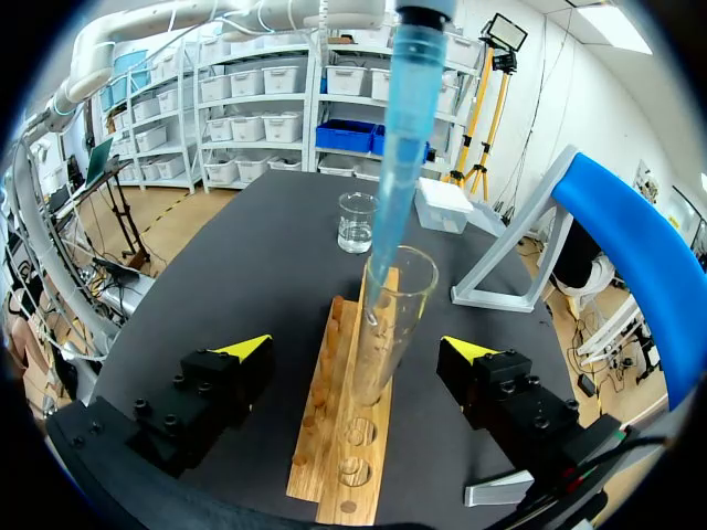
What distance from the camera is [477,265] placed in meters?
0.294

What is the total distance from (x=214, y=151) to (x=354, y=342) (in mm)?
2728

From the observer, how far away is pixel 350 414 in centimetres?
13.0

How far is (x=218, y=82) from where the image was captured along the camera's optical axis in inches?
50.50

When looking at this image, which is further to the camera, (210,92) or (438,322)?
(210,92)

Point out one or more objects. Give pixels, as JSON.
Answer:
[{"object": "glass test tube", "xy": [387, 331]}]

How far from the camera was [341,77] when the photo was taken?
1297mm

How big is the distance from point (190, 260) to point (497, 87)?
2.470 m

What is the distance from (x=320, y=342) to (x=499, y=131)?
2435 mm

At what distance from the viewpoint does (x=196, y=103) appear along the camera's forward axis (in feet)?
4.547

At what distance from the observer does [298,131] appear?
1677 mm

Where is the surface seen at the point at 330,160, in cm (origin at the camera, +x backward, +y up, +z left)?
(-193.1, 86.2, 24.0)

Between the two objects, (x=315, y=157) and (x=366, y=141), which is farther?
(x=315, y=157)

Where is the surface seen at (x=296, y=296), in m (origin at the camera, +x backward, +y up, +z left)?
(-0.306, -0.052, 0.083)

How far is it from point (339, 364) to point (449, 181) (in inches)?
65.76

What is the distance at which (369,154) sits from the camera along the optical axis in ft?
5.231

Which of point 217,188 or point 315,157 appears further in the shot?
point 217,188

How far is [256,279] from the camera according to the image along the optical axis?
31.8cm
